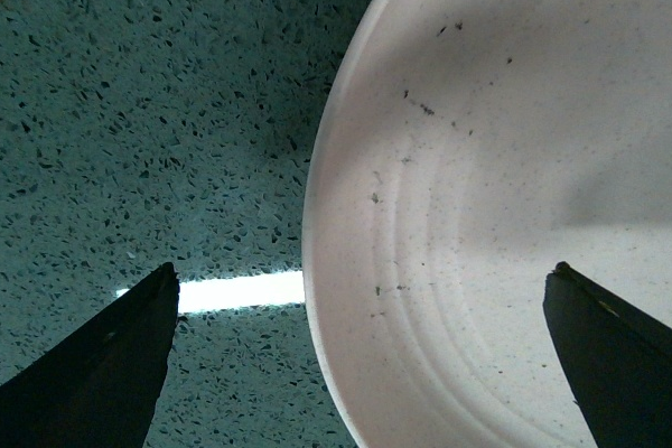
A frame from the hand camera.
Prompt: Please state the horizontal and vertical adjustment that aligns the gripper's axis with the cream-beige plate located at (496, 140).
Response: right: 3.7 centimetres and up: 2.2 centimetres

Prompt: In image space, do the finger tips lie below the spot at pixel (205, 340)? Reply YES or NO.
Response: NO

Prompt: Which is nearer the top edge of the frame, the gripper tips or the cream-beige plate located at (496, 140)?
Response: the cream-beige plate located at (496, 140)

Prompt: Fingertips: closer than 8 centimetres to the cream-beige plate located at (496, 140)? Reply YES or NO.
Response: YES

